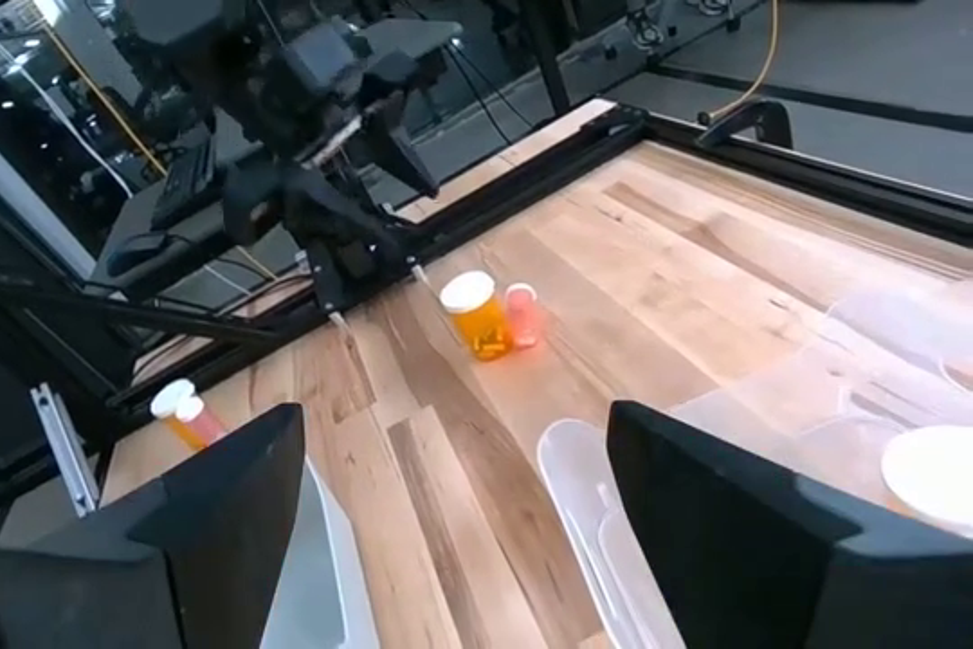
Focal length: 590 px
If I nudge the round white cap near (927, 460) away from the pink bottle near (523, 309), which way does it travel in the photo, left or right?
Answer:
right
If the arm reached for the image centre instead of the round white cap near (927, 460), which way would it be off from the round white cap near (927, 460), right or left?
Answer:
left
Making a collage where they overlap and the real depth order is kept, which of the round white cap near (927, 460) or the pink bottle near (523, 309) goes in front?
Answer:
the round white cap
